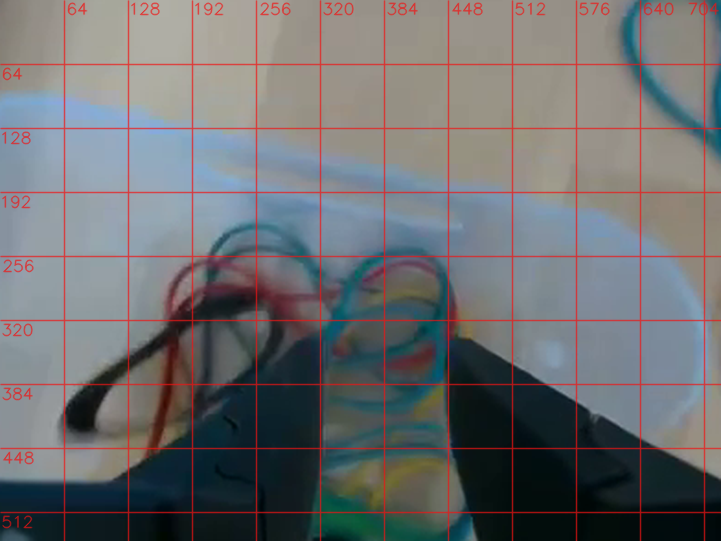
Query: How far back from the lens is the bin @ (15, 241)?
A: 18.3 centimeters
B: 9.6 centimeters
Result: A
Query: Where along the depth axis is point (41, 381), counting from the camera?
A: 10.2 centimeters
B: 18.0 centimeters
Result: B
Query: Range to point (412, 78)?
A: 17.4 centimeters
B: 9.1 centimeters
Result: A
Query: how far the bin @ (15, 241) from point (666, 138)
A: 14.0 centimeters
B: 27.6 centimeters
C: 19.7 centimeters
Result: C
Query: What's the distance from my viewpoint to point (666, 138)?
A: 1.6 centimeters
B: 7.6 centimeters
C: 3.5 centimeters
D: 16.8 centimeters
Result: D
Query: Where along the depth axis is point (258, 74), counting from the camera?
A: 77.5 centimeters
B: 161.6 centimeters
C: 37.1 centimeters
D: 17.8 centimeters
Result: D
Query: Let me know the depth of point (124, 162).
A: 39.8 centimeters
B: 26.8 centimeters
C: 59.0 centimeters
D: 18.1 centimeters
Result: D
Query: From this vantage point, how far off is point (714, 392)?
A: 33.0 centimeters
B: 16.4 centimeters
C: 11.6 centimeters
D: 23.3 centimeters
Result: B
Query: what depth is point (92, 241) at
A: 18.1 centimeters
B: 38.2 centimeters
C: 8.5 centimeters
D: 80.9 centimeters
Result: A
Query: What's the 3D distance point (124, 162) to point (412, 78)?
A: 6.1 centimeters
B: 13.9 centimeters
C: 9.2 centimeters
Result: C
